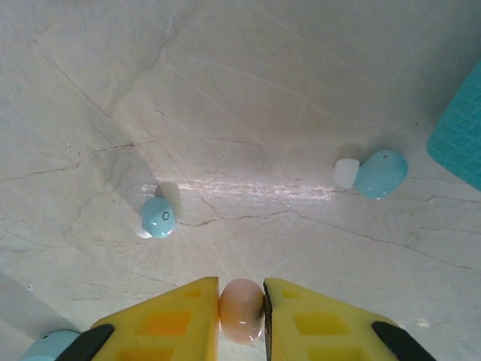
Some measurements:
Operator: Suppose someone at the camera is told the teal earbud at <158, 218> is rightward of the pink earbud at <240, 310>. Were they told the truth?
Robot: No.
Operator: Is the sign of range_to(the teal earbud at <158, 218>) minus range_to(the pink earbud at <240, 310>) negative or positive?
Robot: Positive.
Operator: Claim one: the pink earbud at <240, 310> sits left of the teal earbud at <158, 218>. Claim two: the pink earbud at <240, 310> sits right of the teal earbud at <158, 218>. Which claim is true, the second claim or the first claim?
Robot: The second claim.
